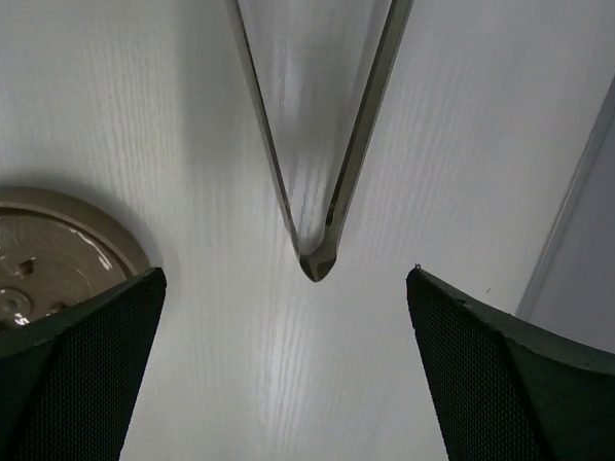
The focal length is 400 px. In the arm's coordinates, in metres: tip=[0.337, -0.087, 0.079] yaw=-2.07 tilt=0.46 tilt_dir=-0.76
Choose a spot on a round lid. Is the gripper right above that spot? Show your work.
Round lid: pixel (42, 250)
Spot straight below the gripper: (268, 204)
Offset right in the image ≈ -0.112 m
Offset up in the image ≈ -0.017 m
Image right, in the arm's axes = (cos(yaw), sin(yaw)) = (cos(-2.07), sin(-2.07)) = (-0.479, -0.878)
Image up, in the arm's axes = (-sin(yaw), cos(yaw)) = (0.878, -0.479)
Move = offset right × image right + offset up × image up = -0.112 × (-0.479, -0.878) + (-0.017) × (0.878, -0.479) = (0.039, 0.106) m
New position = tip + move = (0.337, -0.087) + (0.039, 0.106) = (0.376, 0.019) m
Distance to move = √(0.039² + 0.106²) = 0.113 m
Lined up (within 0.02 m)? 0.113 ≥ 0.02, so no
